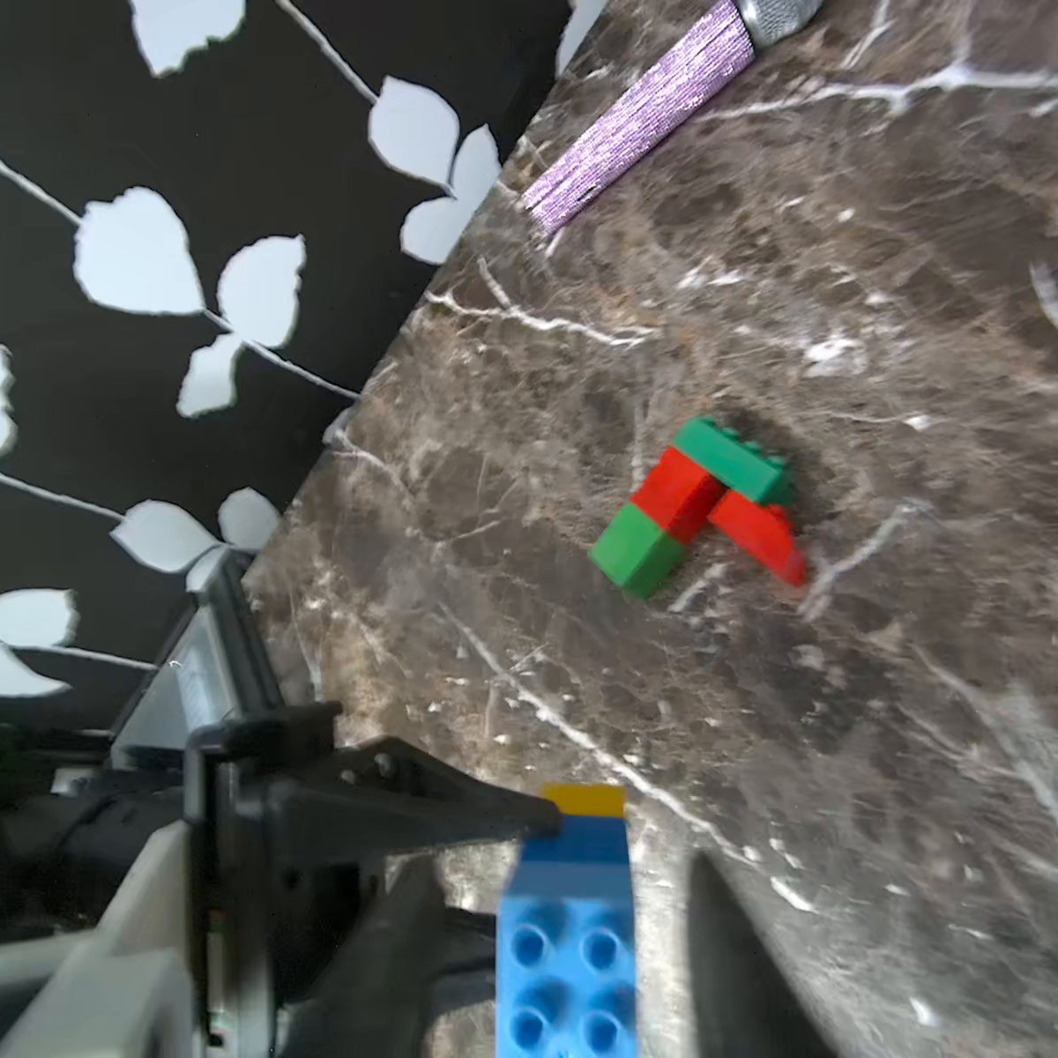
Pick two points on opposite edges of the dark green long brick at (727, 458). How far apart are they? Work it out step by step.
Physical size ≈ 6.7 cm
Endpoints: (678, 431), (786, 490)
Size in the image = √((786 − 678)² + (490 − 431)²) = 123 px
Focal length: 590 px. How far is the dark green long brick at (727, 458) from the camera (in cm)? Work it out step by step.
Depth = focal length × physical size ÷ size in the image = 590 × 6.7 ÷ 123 = 32.1 cm
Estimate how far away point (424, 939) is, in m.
0.077
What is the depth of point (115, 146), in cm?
46.7
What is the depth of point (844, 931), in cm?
26.0
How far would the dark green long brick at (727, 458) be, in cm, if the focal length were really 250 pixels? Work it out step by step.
Depth = focal length × physical size ÷ size in the image = 250 × 6.7 ÷ 123 = 13.6 cm
